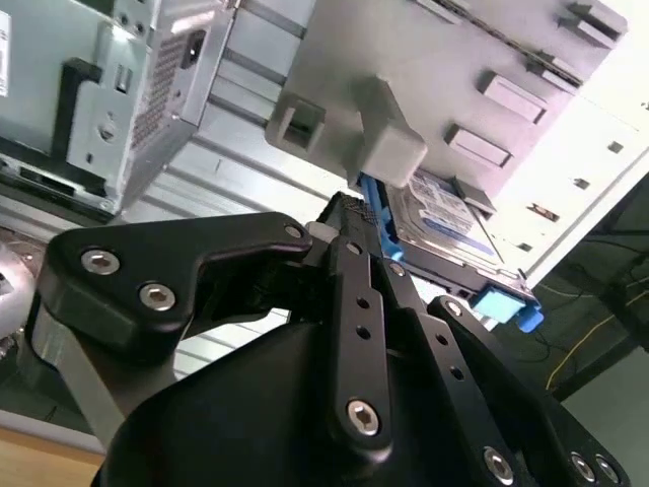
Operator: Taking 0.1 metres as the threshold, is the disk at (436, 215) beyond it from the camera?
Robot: yes
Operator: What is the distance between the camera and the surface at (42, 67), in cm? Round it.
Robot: approx. 18 centimetres
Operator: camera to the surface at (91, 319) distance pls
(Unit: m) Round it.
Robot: approx. 0.07 metres
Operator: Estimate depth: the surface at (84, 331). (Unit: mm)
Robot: approx. 68 millimetres
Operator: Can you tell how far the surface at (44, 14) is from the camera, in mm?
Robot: approx. 169 millimetres
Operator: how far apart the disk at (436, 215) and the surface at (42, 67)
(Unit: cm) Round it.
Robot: approx. 24 centimetres
